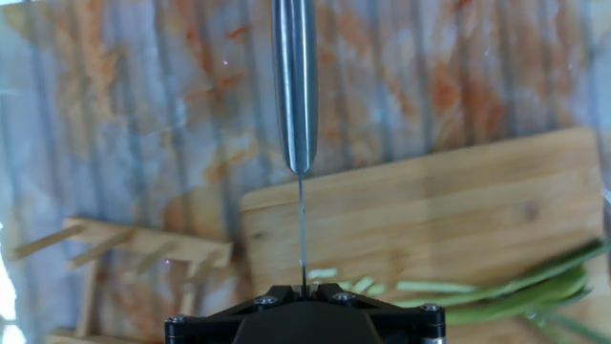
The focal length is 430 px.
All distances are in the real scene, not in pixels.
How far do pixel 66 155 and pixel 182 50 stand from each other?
0.15m

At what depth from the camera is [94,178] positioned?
1.378ft

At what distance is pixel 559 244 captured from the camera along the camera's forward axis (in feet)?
1.34

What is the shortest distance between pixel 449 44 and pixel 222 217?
275mm

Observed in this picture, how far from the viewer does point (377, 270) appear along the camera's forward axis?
16.11 inches

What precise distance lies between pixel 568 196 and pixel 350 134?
0.698 ft

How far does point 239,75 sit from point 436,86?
0.625 feet

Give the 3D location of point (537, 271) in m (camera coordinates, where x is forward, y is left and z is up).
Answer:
(0.402, -0.212, -0.087)

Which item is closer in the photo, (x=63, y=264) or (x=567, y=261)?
(x=567, y=261)

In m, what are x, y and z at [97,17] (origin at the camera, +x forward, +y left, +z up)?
(0.410, 0.200, 0.152)

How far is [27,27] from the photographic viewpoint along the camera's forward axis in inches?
16.13

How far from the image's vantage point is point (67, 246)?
424 mm

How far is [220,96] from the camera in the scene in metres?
0.42

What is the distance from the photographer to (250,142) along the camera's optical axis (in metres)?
0.42

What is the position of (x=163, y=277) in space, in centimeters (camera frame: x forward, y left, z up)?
(42.7, 14.4, -9.8)

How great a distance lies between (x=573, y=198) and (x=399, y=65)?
0.21 metres

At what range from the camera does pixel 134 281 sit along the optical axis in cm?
42.6

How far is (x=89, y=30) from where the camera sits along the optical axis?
1.346 ft

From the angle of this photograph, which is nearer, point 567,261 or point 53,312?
point 567,261

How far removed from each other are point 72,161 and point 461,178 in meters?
0.37
